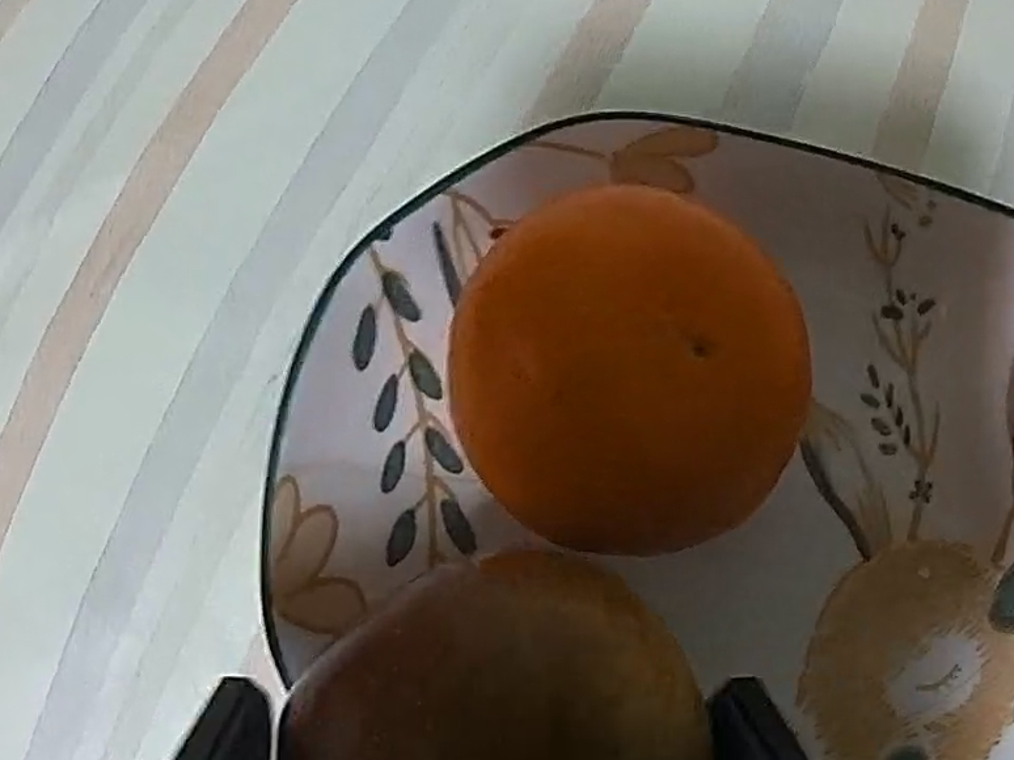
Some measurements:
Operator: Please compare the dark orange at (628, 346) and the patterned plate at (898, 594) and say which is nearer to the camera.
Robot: The dark orange
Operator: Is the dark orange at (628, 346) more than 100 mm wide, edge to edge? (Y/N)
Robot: N
